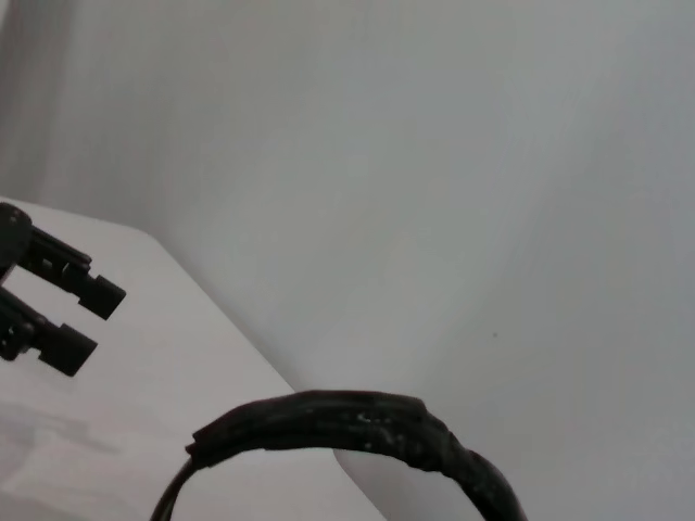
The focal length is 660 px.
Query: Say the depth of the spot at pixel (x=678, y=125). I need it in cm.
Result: 42.1 centimetres.
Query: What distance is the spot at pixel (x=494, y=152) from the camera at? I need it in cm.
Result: 50.9 centimetres.
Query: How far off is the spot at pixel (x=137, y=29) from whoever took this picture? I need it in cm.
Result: 93.5 centimetres.
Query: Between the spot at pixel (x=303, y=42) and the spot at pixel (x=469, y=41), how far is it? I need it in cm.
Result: 20.8 centimetres.
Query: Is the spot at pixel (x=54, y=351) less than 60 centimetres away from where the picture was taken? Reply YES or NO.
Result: YES.
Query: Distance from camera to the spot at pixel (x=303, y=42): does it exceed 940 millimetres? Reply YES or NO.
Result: NO.
